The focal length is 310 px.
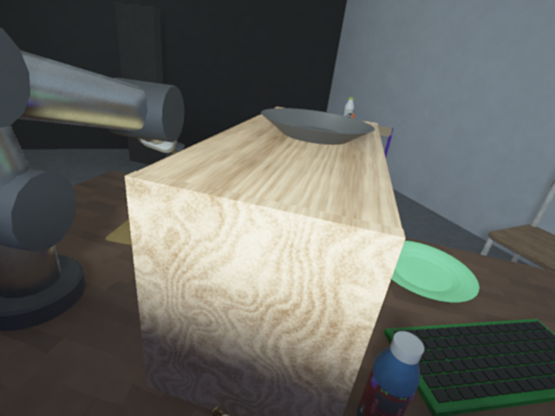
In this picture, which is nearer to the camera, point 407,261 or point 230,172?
point 230,172

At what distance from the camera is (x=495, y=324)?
523 millimetres

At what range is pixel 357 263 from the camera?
0.768ft

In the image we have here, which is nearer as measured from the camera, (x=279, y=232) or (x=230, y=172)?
(x=279, y=232)

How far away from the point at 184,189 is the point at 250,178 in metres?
0.07

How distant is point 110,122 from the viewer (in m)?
0.49

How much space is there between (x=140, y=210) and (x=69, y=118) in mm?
267

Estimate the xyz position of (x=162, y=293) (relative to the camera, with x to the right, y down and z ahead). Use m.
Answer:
(-0.112, 0.083, 0.301)

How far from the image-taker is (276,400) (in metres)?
0.33

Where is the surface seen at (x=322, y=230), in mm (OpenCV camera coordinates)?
(33, 16, 230)

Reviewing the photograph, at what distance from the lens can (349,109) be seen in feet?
6.50

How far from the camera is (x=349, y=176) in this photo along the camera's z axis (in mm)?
325

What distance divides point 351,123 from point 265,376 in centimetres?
39.3

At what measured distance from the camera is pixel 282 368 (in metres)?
0.30

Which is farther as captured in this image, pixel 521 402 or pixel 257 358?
pixel 521 402

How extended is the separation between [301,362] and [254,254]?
0.12 m

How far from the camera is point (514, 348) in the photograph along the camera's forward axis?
1.572 feet

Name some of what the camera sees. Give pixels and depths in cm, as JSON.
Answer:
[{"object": "bottle", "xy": [393, 378], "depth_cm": 31.8}, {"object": "plate", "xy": [434, 274], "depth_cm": 65.7}, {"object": "keyboard", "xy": [484, 365], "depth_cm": 44.4}]
